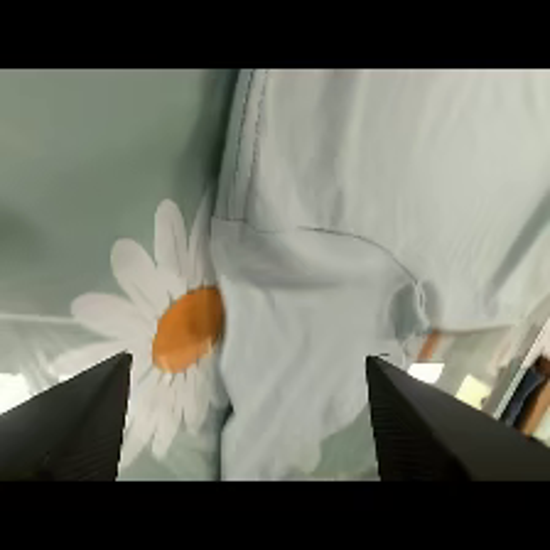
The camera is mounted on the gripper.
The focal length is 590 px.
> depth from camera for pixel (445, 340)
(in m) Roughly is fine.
0.52
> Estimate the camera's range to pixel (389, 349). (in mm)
422
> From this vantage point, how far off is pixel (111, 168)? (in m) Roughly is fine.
0.17
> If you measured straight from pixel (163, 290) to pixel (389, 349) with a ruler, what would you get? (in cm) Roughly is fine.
25
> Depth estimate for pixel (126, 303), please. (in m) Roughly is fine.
0.20
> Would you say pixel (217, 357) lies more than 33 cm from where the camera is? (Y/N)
N
